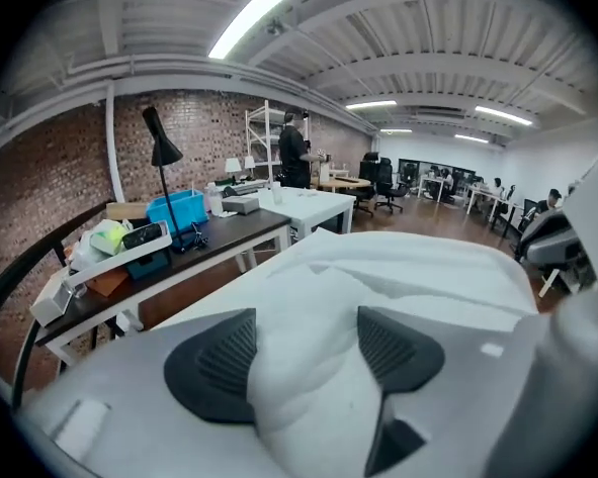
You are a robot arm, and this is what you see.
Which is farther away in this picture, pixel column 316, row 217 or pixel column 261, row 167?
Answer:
pixel column 261, row 167
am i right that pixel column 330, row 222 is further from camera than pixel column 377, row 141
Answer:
no
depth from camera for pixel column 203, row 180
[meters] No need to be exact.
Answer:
2.2
